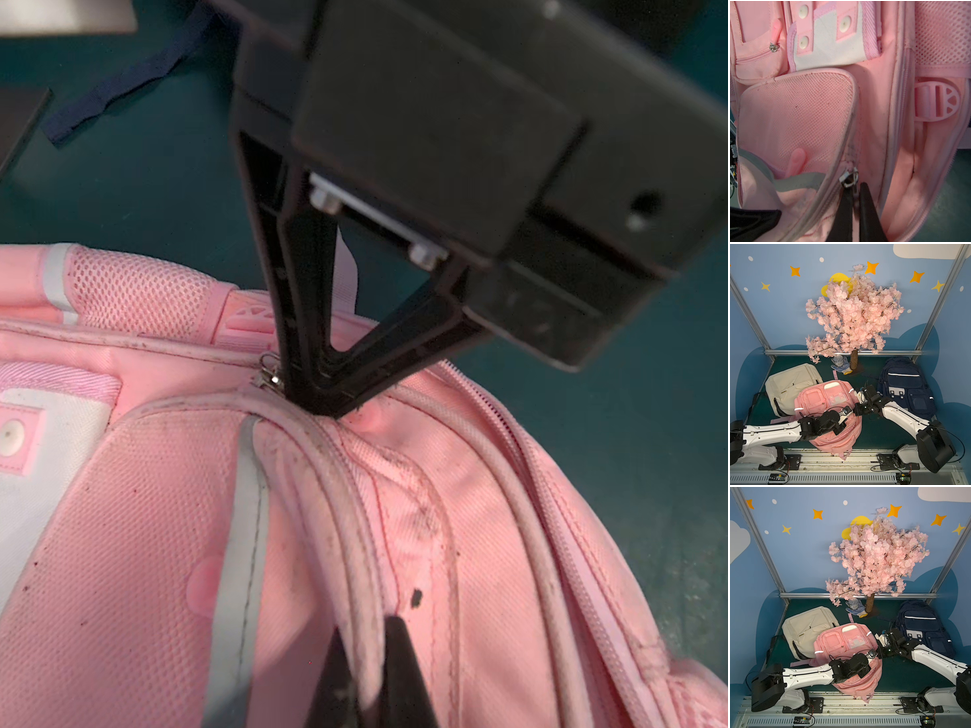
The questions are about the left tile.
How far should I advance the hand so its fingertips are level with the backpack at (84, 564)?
That'd be 35 mm.
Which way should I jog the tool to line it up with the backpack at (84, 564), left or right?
The answer is left.
